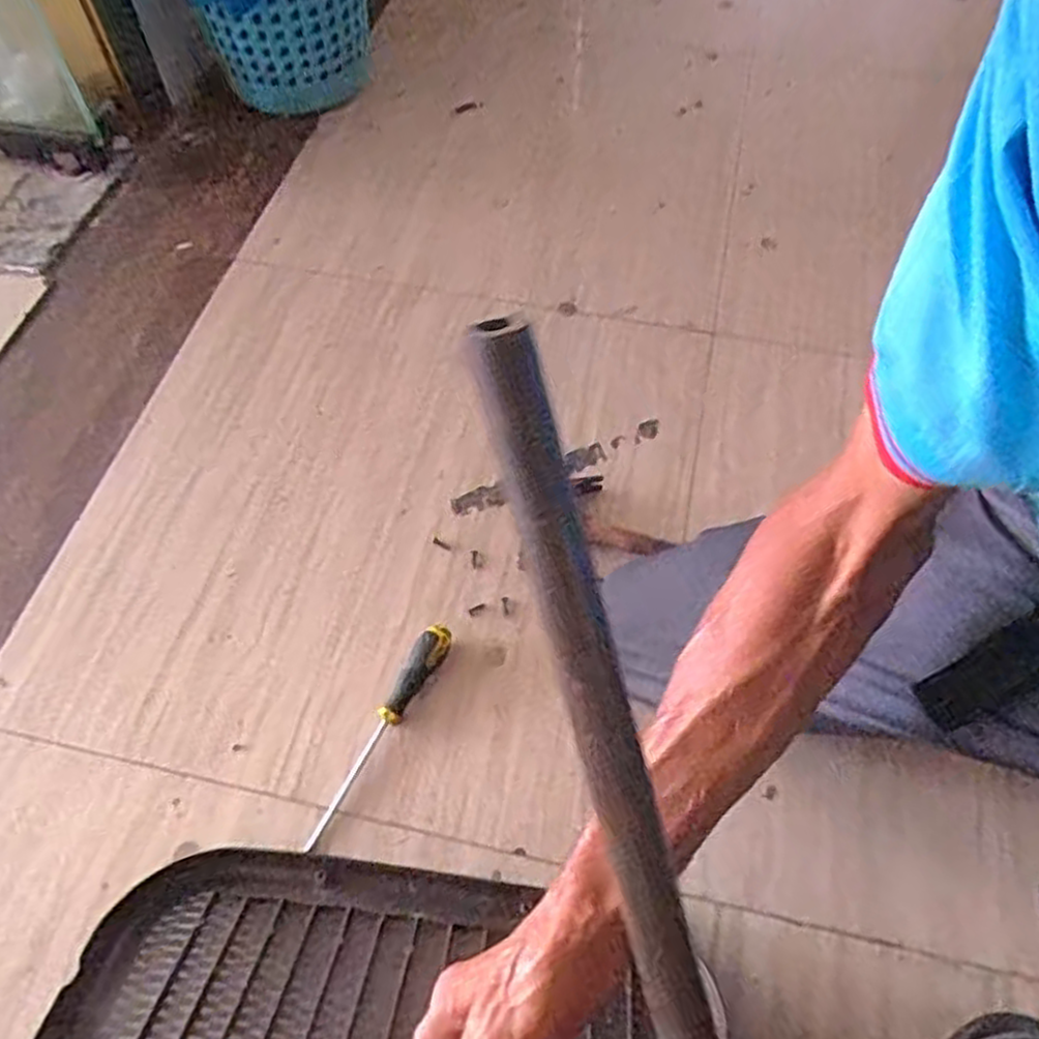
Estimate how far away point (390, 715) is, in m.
0.652
